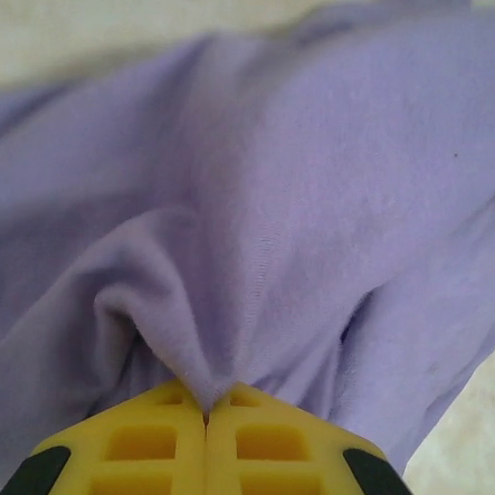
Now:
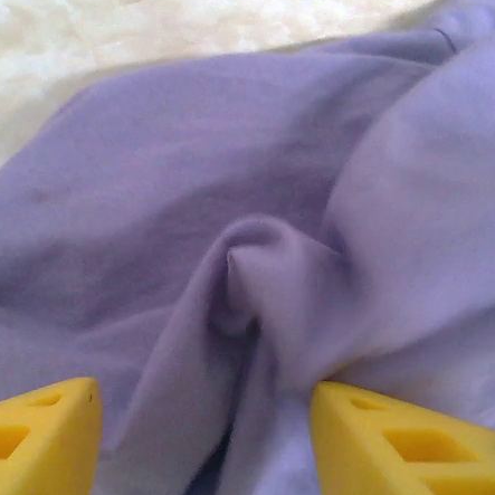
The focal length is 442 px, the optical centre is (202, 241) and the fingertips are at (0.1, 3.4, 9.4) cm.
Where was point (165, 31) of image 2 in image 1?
[54, 46]
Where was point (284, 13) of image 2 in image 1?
[169, 27]
